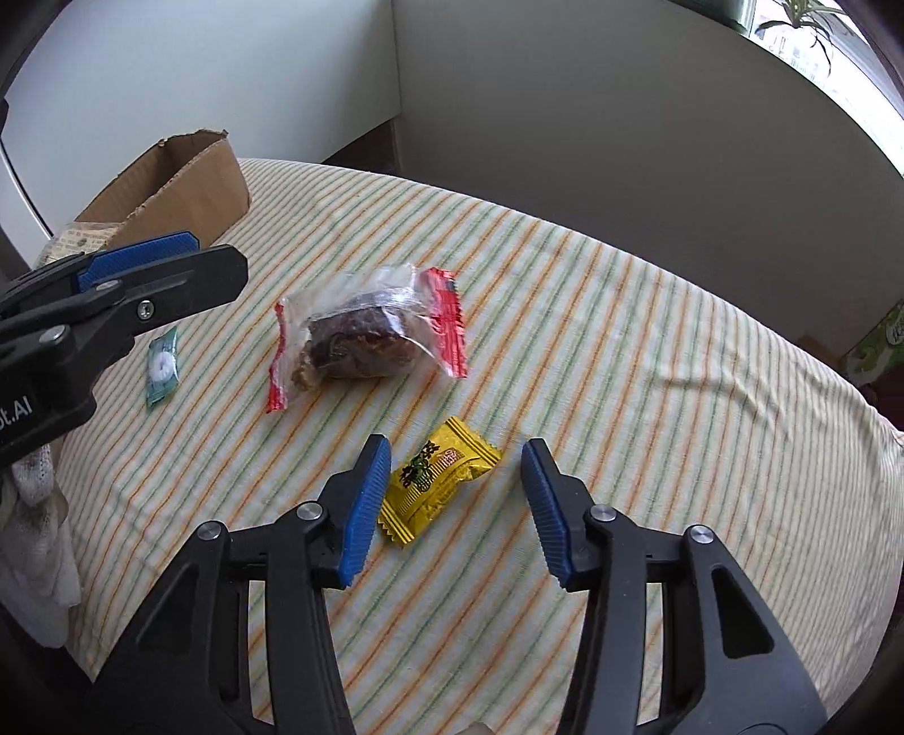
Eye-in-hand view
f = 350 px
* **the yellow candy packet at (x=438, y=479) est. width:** 2.0 cm
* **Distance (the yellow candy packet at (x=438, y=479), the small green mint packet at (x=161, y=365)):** 16.0 cm
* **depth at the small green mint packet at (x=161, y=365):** 14.0 cm
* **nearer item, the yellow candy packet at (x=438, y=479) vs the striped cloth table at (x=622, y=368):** the yellow candy packet
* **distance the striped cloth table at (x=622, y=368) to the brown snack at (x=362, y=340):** 10.8 cm
